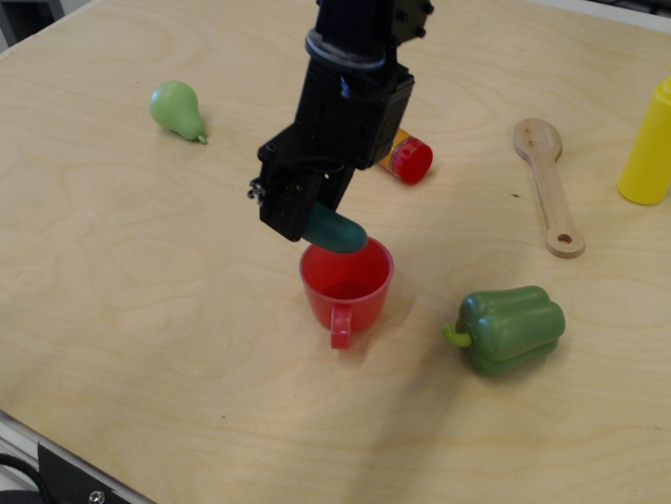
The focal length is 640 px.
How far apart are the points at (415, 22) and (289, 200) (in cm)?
10.8
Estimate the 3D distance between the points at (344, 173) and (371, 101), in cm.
7.3
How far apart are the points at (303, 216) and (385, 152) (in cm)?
5.6
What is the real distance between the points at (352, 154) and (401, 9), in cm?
7.2
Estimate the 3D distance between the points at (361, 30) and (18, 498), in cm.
24.5
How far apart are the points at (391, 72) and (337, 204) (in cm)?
10.0
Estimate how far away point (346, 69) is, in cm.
29.7
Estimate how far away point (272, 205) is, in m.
0.36
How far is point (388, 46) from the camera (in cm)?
31.4
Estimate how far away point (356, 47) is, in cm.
29.5
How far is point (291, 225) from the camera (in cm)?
34.8
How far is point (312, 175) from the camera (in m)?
0.33
